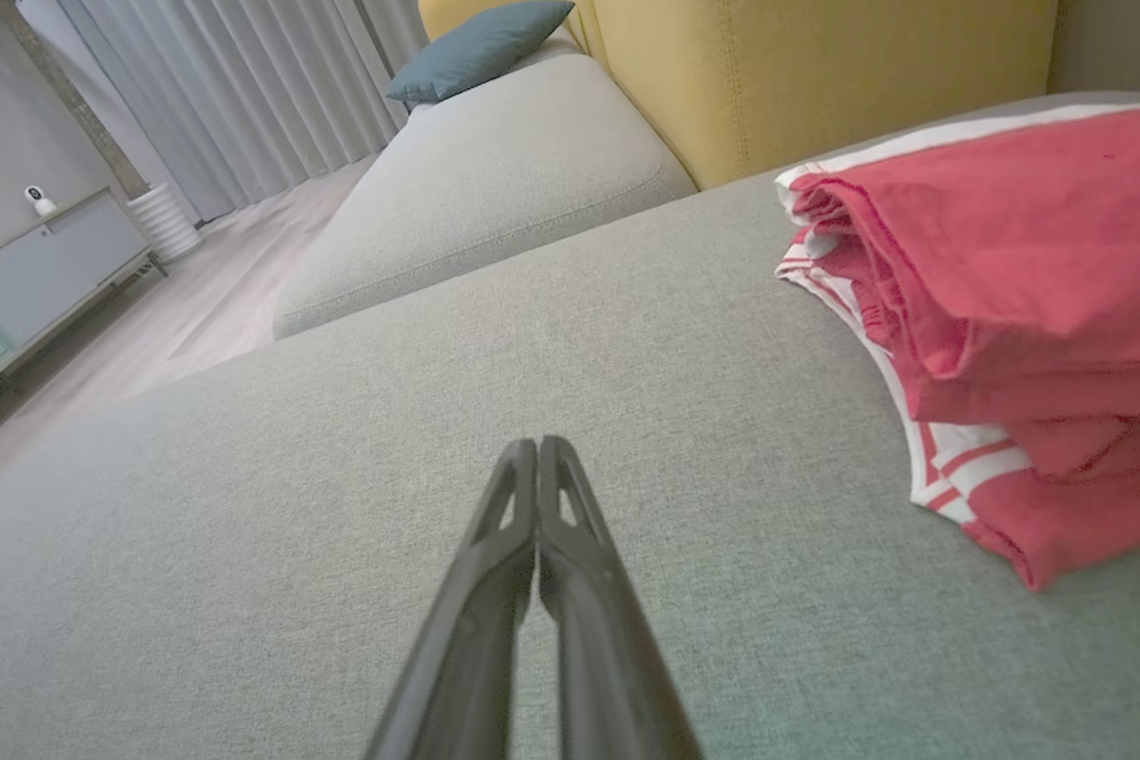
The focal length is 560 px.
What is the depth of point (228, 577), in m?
0.27
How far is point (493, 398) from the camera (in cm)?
29.7
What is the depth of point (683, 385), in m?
0.25
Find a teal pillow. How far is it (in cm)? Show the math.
Location: (471, 54)
Edges: (398, 99), (560, 1)
Apparent size = √((560 - 398)² + (99 - 1)²) = 189 px
Physical size ≈ 54.8 cm
Depth = focal length × physical size / apparent size = 560 × 54.8 / 189 = 162.4 cm
